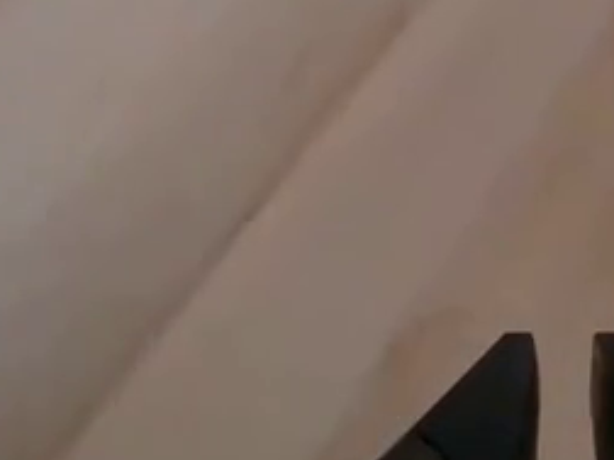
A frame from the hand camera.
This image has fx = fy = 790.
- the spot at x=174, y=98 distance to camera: 0.228 meters
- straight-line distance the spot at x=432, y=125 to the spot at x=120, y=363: 0.098 meters
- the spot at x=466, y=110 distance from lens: 0.214 meters
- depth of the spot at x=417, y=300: 0.195 meters
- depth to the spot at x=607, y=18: 0.219 meters
